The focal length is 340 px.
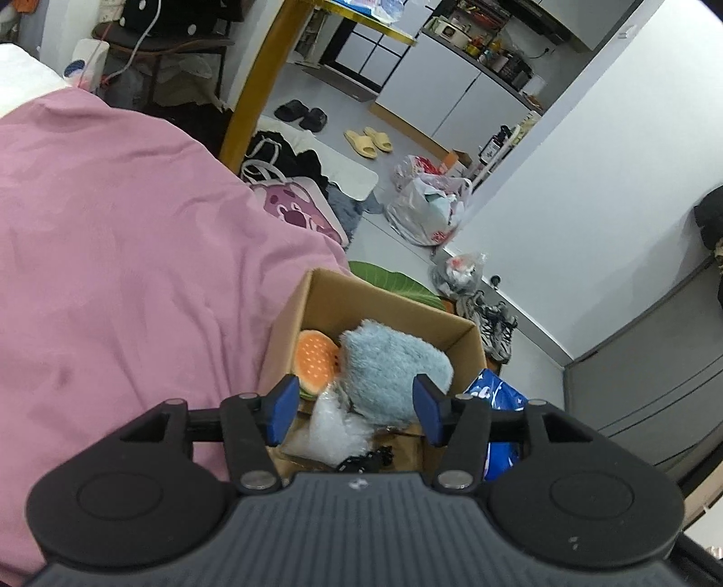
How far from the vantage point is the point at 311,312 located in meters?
0.284

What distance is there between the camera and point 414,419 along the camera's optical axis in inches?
9.61

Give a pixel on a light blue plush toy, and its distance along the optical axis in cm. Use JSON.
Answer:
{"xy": [393, 370], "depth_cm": 24.0}

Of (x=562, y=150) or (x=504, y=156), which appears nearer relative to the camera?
(x=562, y=150)

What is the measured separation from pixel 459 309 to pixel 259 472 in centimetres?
123.9

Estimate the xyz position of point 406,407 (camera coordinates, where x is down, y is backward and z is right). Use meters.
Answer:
(0.078, -0.237, 0.037)

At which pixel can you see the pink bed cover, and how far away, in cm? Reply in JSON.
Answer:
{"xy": [127, 253], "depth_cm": 26.0}

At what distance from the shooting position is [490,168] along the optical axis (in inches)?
51.77

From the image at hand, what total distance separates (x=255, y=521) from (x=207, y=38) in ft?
4.072

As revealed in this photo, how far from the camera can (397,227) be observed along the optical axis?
1.355 m

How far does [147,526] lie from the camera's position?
4.0 centimetres

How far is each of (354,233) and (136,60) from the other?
1010 mm

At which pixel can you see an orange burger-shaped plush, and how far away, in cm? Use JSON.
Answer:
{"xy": [314, 357], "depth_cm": 26.8}

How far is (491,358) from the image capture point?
46.36 inches

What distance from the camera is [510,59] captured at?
5.740 feet

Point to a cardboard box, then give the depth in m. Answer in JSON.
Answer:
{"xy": [468, 337], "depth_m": 0.287}

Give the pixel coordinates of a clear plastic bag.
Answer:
[335,427]

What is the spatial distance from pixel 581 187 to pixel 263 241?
3.832ft

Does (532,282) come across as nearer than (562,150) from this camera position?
No

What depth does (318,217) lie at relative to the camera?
1.025m

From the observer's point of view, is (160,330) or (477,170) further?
(477,170)

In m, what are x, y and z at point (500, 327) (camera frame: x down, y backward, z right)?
(0.096, -1.175, 0.541)
